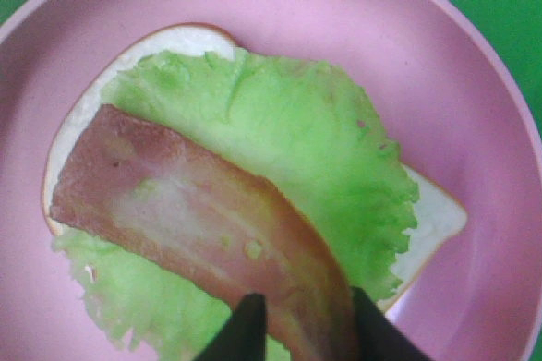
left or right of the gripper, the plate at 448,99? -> Right
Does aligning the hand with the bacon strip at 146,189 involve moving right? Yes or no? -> No
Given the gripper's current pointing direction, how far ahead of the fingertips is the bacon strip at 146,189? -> 3 centimetres
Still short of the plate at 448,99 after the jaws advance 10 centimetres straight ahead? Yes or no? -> No
